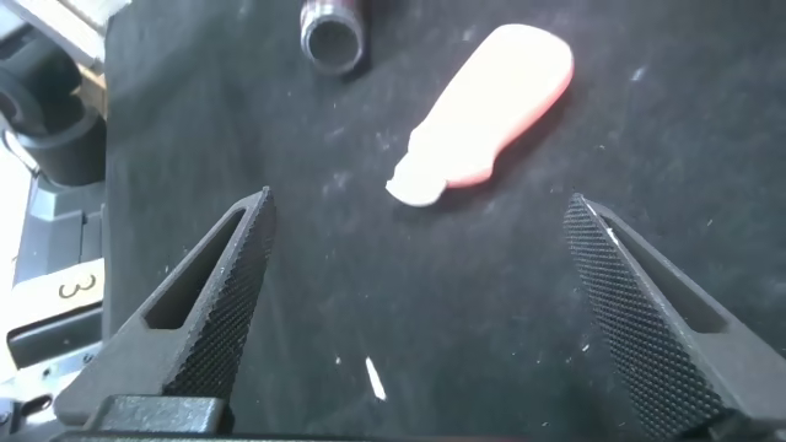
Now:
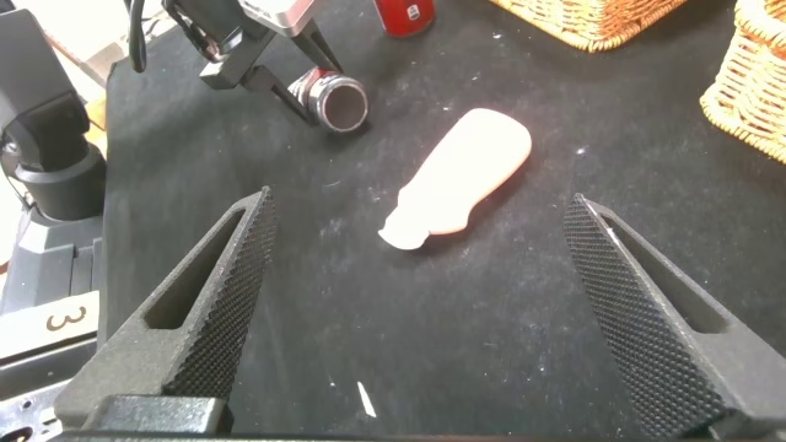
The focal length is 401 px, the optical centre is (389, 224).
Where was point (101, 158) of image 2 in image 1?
[100, 119]
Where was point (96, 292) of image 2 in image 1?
[102, 260]
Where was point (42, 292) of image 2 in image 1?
[53, 260]
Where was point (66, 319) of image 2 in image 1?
[77, 288]
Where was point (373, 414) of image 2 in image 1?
[383, 396]
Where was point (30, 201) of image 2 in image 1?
[36, 169]
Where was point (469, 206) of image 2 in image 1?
[494, 151]
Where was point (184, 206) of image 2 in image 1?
[182, 166]
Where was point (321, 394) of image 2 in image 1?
[326, 372]
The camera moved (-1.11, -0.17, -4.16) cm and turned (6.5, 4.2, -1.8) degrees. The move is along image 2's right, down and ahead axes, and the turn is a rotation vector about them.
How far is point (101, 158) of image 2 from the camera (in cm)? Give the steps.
Match in image 1: (100, 119)
Lens distortion: small
With the camera's turn undone = (100, 119) rotated by (-6.5, -4.2, 1.8) degrees = (64, 152)
Shift in x = 64 − 101 = -37 px
Pixels from centre = 64 − 389 = -325 px
Depth = (focal length × move right − pixels from centre × move ahead) / shift = (401 × (-1.11) − (-325) × (-4.16)) / (-37) = (-445.11 − 1352) / (-37) = -1797.11 / (-37) = 48.6 cm
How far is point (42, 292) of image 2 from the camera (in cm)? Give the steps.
Match in image 1: (53, 260)
Lens distortion: small
With the camera's turn undone = (53, 260) rotated by (-6.5, -4.2, 1.8) degrees = (-8, 299)
Shift in x = -8 − 42 = -50 px
Pixels from centre = -8 − 389 = -397 px
Depth = (focal length × move right − pixels from centre × move ahead) / shift = (401 × (-1.11) − (-397) × (-4.16)) / (-50) = (-445.11 − 1651.52) / (-50) = -2096.63 / (-50) = 41.9 cm
